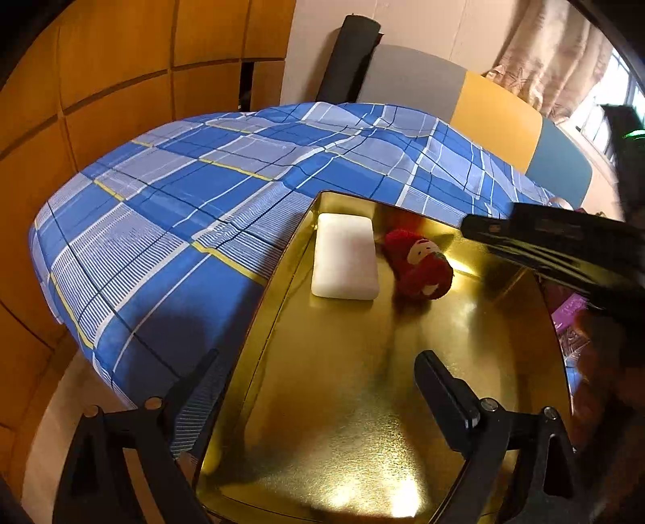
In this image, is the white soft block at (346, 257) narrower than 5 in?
Yep
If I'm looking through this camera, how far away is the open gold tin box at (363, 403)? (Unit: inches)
6.4 in
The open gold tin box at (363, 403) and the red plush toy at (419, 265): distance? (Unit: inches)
4.9 in
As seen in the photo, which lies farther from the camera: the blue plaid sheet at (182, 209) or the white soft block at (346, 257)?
The blue plaid sheet
